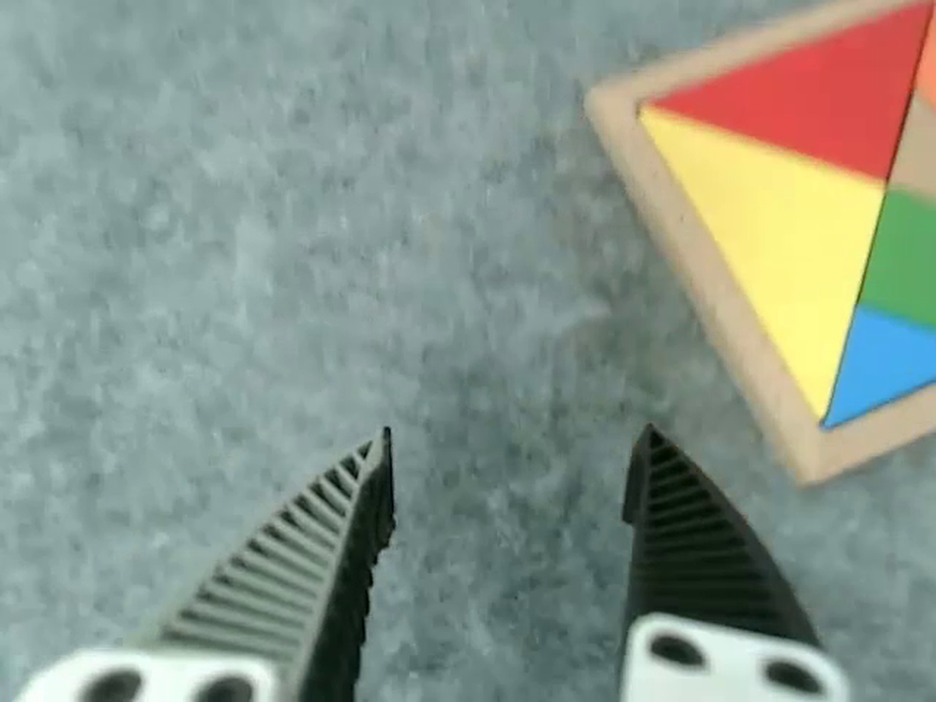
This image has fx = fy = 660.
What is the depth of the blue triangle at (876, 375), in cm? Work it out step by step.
Physical size: about 1.9 cm
Edge pixels: (841, 365), (918, 387)
Size in the image = sqrt((918 - 841)^2 + (387 - 365)^2) = 80 px
Distance = focal length * physical size / size in the image = 660 * 1.9 / 80 = 15.7 cm
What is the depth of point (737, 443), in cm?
15.8
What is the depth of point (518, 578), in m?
0.15
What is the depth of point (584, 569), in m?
0.15
